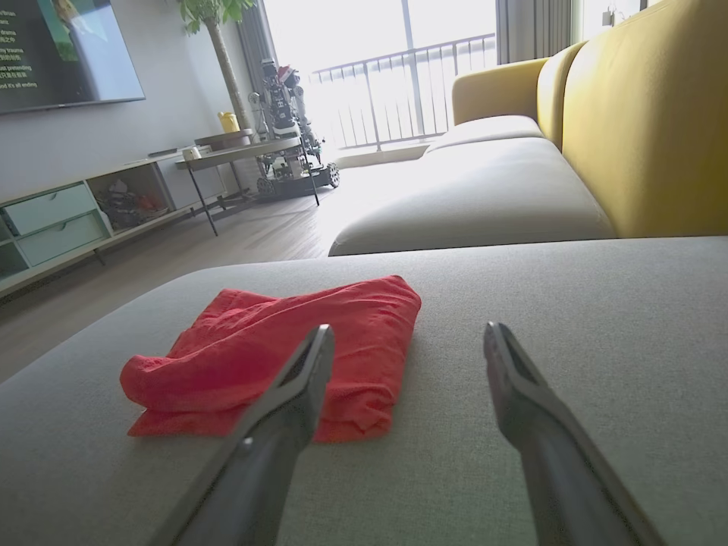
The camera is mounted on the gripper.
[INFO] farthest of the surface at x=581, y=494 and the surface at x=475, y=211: the surface at x=475, y=211
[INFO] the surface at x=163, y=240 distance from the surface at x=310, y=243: 127 centimetres
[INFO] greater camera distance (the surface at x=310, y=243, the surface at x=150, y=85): the surface at x=150, y=85
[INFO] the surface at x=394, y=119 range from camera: 404 centimetres
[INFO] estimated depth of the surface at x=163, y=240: 270 centimetres
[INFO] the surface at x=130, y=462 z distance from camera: 29 centimetres
